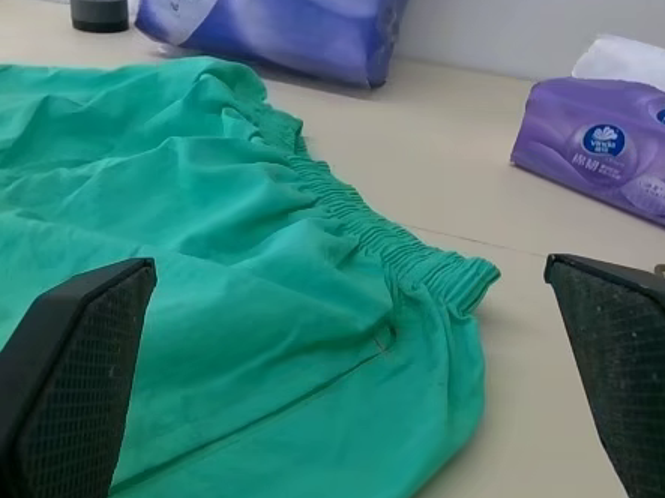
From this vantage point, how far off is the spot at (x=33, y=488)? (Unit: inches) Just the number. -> 2.3
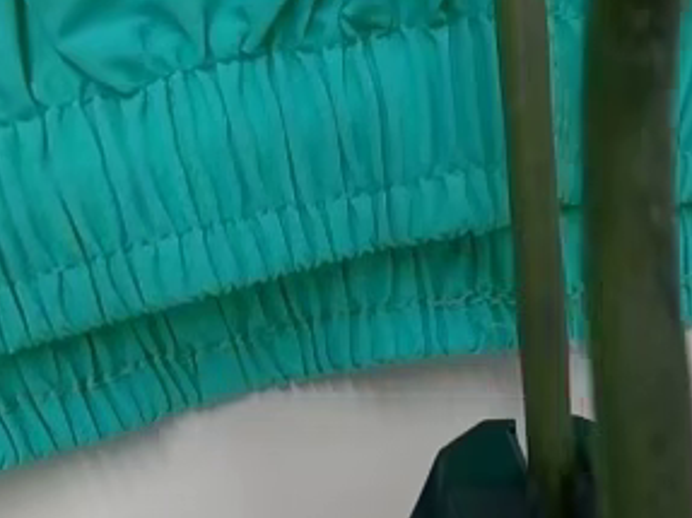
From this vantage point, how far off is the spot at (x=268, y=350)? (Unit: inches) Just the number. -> 4.8
